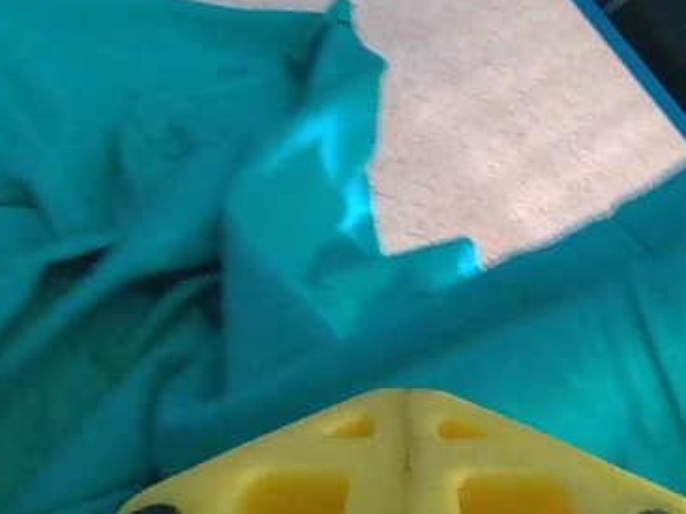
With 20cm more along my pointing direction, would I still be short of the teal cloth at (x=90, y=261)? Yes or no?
no
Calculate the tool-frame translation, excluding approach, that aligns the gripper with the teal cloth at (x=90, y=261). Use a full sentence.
The sideways and vertical offset from the gripper's axis to the teal cloth at (x=90, y=261) is 4.0in left and 2.5in down.
